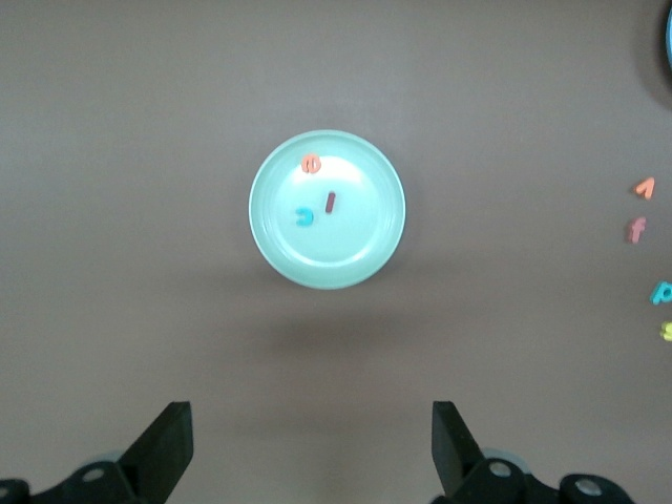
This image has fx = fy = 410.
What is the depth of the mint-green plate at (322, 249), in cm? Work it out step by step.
Real span ≈ 19.8 cm
Opposite edges: (327, 130), (327, 288)
Apparent span = 288 − 130 = 158 px
Distance = focal length × real span / apparent span = 410 × 19.8 / 158 = 51.4 cm
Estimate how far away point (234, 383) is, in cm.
57.5
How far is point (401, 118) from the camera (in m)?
0.52
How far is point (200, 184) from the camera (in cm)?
52.9
